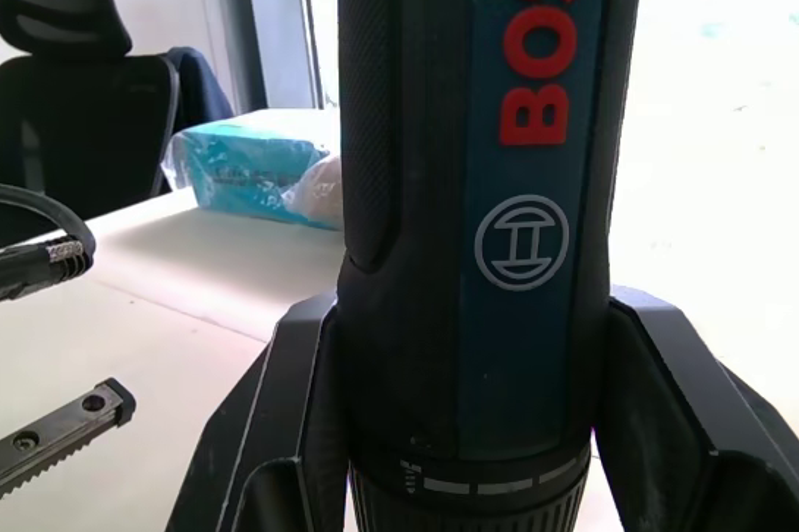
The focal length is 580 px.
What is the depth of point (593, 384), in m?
0.077
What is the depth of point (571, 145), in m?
0.063
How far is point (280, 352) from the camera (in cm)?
7.4
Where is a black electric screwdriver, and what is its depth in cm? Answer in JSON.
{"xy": [485, 37], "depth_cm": 5.9}
